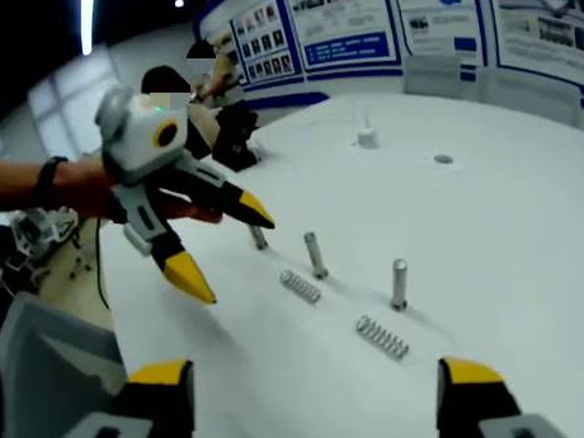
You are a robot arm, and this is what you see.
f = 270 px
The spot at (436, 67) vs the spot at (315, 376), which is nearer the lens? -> spot at (315, 376)
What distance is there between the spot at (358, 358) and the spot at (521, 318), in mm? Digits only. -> 162
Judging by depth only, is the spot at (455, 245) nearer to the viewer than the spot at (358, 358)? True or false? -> False
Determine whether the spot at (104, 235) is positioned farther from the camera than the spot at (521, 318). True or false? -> True
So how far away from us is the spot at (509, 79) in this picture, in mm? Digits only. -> 600
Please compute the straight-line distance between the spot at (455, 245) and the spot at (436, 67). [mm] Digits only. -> 1849
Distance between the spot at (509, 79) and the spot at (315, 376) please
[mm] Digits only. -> 1047
